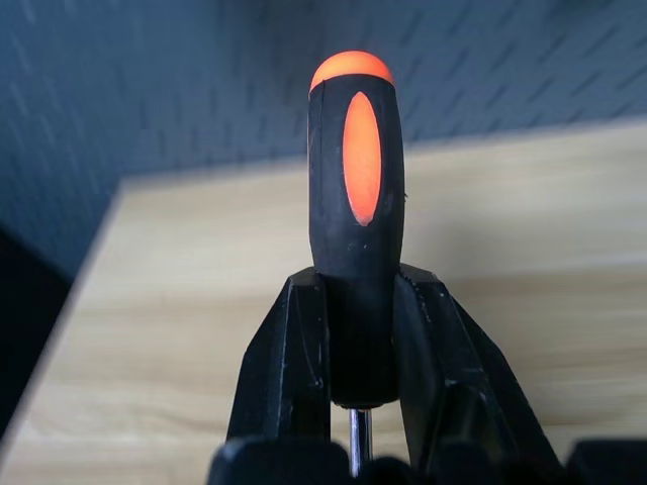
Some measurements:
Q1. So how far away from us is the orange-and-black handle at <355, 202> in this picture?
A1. 87 mm

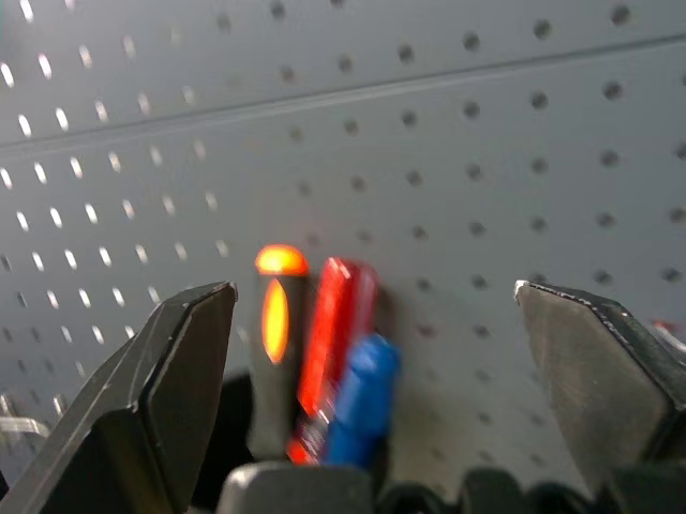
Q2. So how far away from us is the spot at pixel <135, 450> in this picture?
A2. 63 mm

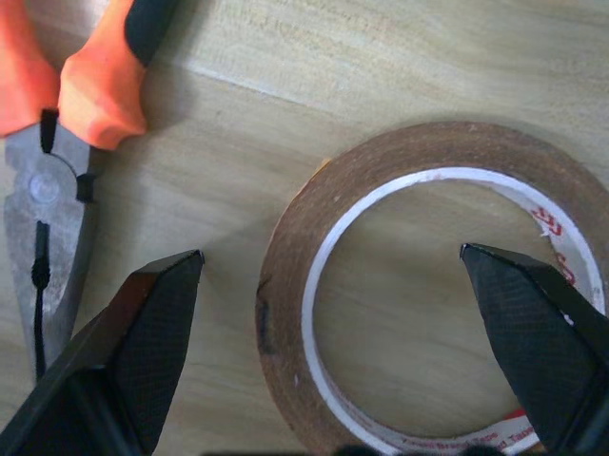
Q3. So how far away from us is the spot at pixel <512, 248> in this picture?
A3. 107 mm

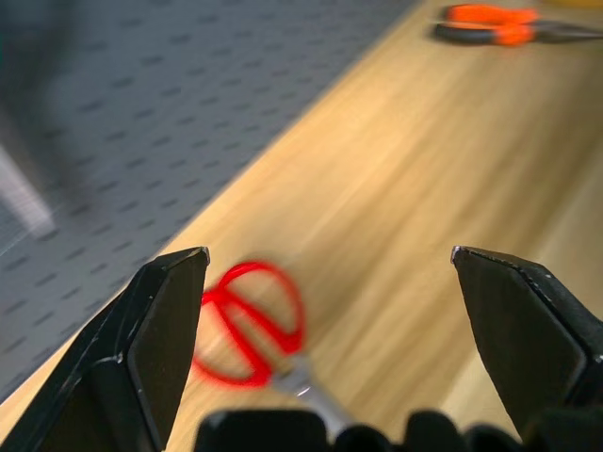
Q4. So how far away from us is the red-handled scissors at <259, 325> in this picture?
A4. 257 mm

